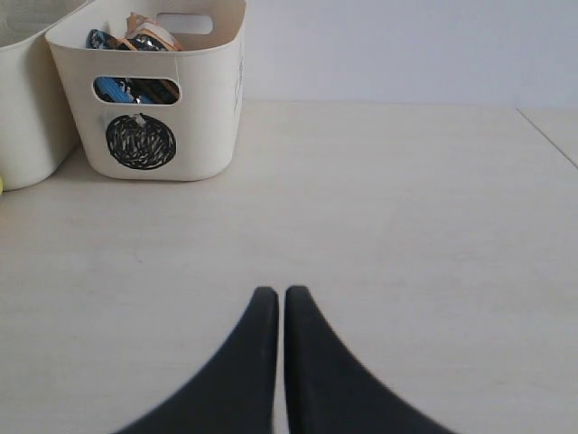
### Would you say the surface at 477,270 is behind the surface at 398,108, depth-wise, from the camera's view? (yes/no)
No

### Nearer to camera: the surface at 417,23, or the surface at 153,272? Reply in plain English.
Measured from the camera, the closer of the surface at 417,23 and the surface at 153,272 is the surface at 153,272.

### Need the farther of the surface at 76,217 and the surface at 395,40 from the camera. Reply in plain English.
From the camera's viewpoint, the farther of the surface at 76,217 and the surface at 395,40 is the surface at 395,40.

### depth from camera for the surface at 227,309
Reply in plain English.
The distance between the lens and the surface at 227,309 is 34.4 centimeters.

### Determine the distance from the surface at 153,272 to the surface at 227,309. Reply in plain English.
The distance from the surface at 153,272 to the surface at 227,309 is 7.6 centimeters.

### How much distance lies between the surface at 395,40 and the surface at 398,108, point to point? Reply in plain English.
The vector from the surface at 395,40 to the surface at 398,108 has a length of 9.9 centimeters.

